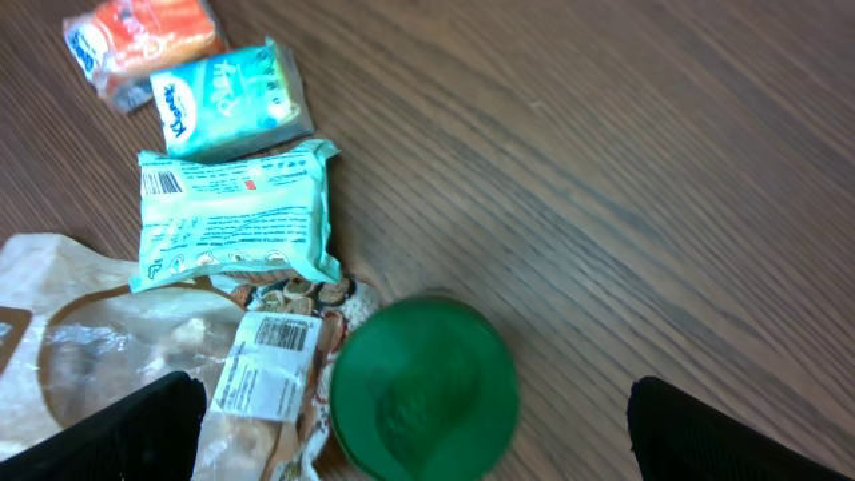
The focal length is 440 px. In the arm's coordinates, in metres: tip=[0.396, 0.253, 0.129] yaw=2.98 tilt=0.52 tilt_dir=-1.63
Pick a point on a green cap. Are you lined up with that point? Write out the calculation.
Green cap: at (425, 388)
Going straight down, the gripper lands at: (433, 355)
Error right in the image ~ -0.002 m
Error up in the image ~ -0.012 m
Image right, in the arm's axes = (cos(yaw), sin(yaw)) = (cos(2.98), sin(2.98)) = (-0.987, 0.161)
Image up, in the arm's axes = (-sin(yaw), cos(yaw)) = (-0.161, -0.987)
Move = error right * image right + error up * image up = -0.002 * (-0.987, 0.161) + (-0.012) * (-0.161, -0.987) = (0.004, 0.012) m
New position = tip + move = (0.396, 0.253) + (0.004, 0.012) = (0.400, 0.265) m
Length of the move = sqrt(0.004**2 + 0.012**2) = 0.013 m
Lined up (within 0.02 m)? 0.013 < 0.02, so yes
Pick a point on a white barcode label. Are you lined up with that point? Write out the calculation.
White barcode label: at (265, 369)
Going straight down, the gripper lands at: (433, 355)
Error right in the image ~ -0.080 m
Error up in the image ~ -0.017 m
Image right, in the arm's axes = (cos(yaw), sin(yaw)) = (cos(2.98), sin(2.98)) = (-0.987, 0.161)
Image up, in the arm's axes = (-sin(yaw), cos(yaw)) = (-0.161, -0.987)
Move = error right * image right + error up * image up = -0.080 * (-0.987, 0.161) + (-0.017) * (-0.161, -0.987) = (0.082, 0.004) m
New position = tip + move = (0.396, 0.253) + (0.082, 0.004) = (0.478, 0.257) m
Length of the move = sqrt(0.082**2 + 0.004**2) = 0.082 m
Lined up (within 0.02 m)? 0.082 >= 0.02, so no
